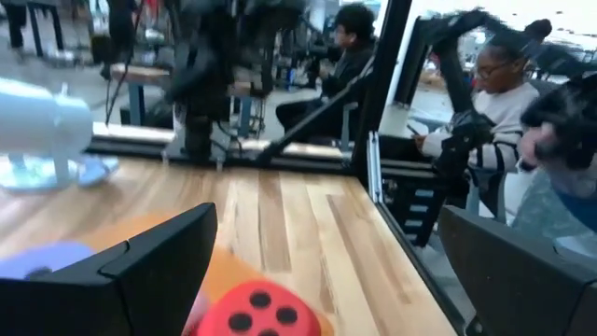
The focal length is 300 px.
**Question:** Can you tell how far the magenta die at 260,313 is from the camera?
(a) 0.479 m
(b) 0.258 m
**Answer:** (b) 0.258 m

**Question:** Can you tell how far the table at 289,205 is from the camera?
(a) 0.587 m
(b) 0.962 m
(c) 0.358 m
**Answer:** (a) 0.587 m

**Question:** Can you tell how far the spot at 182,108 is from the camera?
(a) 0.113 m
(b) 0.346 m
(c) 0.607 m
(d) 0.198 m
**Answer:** (c) 0.607 m

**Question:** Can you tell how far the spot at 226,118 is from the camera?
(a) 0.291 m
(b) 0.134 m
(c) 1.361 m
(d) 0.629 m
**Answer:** (d) 0.629 m

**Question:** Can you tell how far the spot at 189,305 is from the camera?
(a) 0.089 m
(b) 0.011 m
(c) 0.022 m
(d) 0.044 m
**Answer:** (a) 0.089 m

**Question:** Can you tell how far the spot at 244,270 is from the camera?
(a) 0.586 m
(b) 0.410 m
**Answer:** (b) 0.410 m

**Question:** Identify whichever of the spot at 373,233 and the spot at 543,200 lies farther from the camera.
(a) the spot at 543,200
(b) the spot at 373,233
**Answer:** (a) the spot at 543,200

